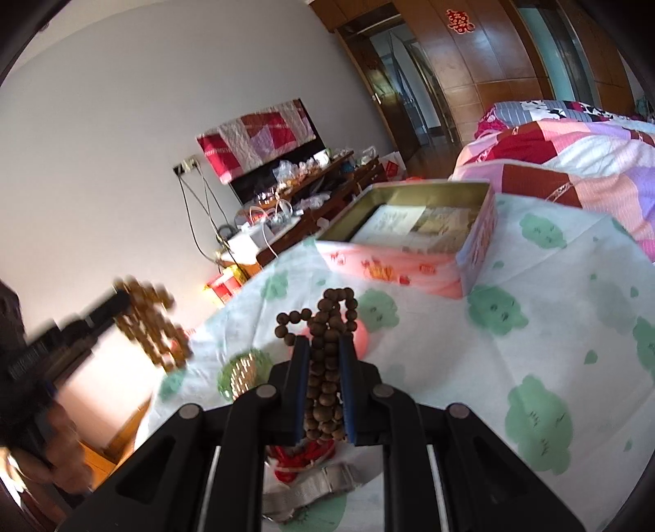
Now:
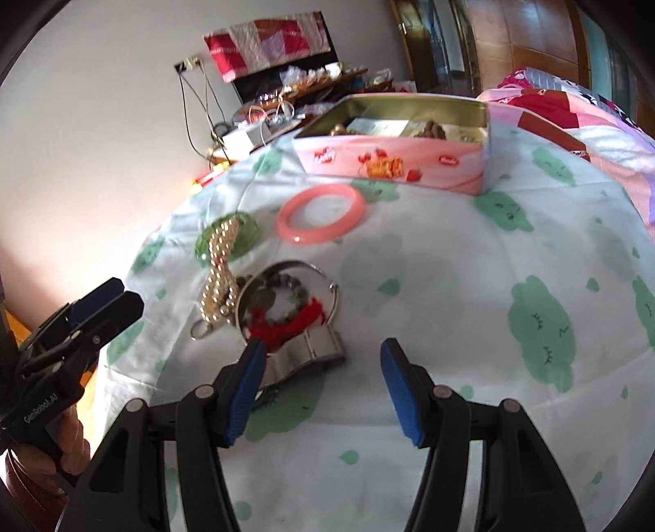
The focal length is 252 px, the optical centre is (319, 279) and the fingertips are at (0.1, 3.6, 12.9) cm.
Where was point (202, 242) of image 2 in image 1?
[223, 379]
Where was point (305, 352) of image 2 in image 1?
[324, 485]
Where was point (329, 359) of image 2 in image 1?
[346, 489]
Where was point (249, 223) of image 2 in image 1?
[264, 363]
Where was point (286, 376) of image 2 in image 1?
[311, 501]
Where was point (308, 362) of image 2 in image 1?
[327, 492]
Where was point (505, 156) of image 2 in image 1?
[496, 238]
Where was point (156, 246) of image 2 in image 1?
[179, 374]
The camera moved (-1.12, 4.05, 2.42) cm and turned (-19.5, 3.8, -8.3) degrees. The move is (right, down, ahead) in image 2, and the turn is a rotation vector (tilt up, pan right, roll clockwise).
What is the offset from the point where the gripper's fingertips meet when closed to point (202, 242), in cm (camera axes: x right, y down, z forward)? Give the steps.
Same point in image 1: (223, 379)
Lens distortion: too large to triangulate
Estimated depth ≈ 22.2 cm
Right of the camera ≈ -11.3 cm
Down from the camera ≈ -3.5 cm
From the fingertips = (right, down, depth) − fingertips = (-11.3, -3.5, 22.2) − (0.1, 3.6, 12.9) = (-11.4, -7.1, 9.3) cm
Would the fingertips close on that exact spot? no
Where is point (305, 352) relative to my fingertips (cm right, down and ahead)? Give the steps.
Same point in image 1: (324, 485)
Lens distortion: too large to triangulate
Estimated depth ≈ 12.2 cm
Right of the camera ≈ -0.7 cm
Down from the camera ≈ 3.7 cm
From the fingertips = (right, down, depth) − fingertips = (-0.7, 3.7, 12.2) − (0.1, 3.6, 12.9) = (-0.8, 0.1, -0.7) cm
Would the fingertips close on that exact spot? yes
